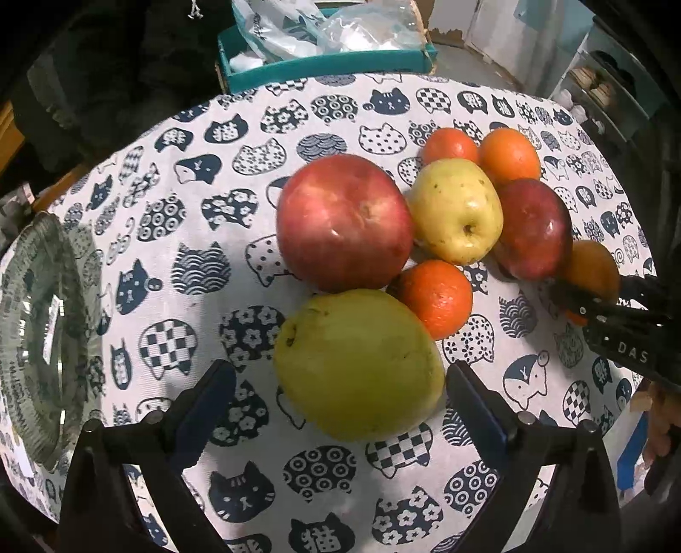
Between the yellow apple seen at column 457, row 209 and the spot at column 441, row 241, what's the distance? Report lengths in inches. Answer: 0.7 inches
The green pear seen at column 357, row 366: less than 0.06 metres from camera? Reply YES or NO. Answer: NO
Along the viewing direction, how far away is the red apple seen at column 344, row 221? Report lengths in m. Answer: 0.106 metres
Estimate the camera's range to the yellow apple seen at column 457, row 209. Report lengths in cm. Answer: 11.4 centimetres
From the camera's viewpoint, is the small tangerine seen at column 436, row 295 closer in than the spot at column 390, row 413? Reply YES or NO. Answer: NO
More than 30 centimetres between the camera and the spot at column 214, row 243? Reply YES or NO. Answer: NO
